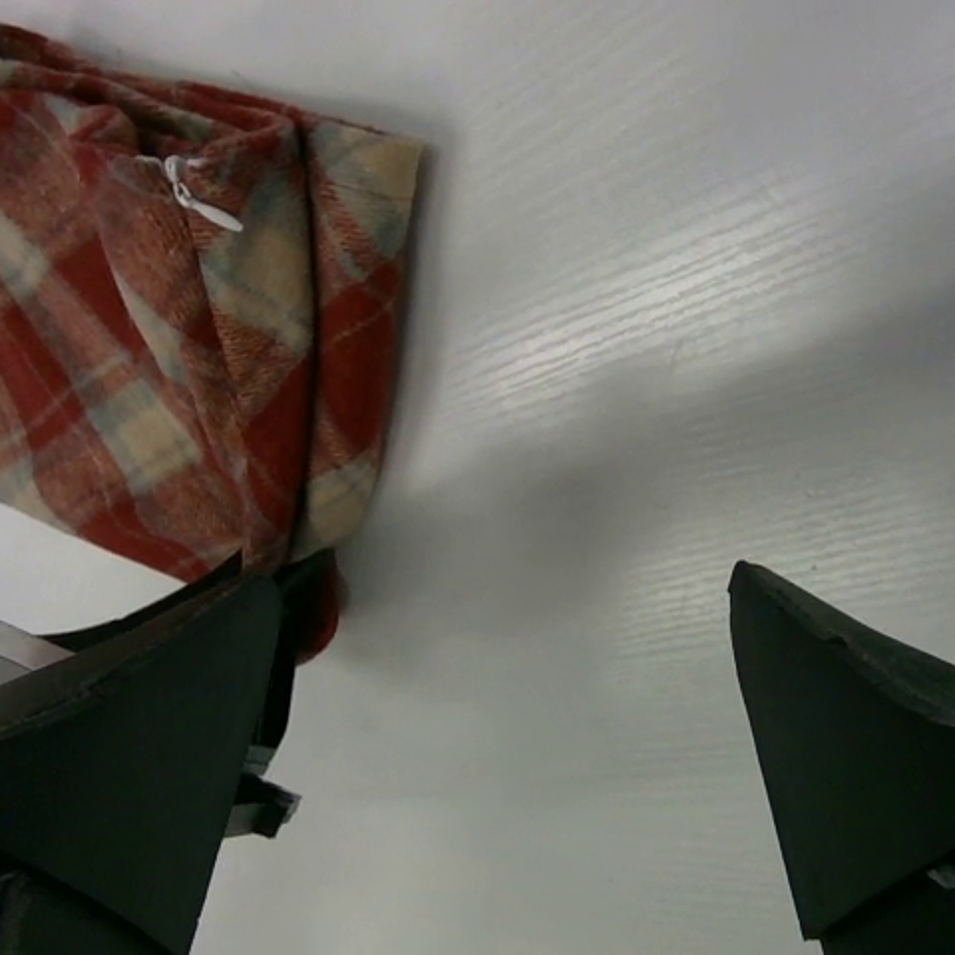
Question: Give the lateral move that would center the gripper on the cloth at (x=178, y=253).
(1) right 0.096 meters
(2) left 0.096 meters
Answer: 2

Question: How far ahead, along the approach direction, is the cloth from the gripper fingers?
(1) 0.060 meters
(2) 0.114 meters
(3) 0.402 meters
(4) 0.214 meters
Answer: 2

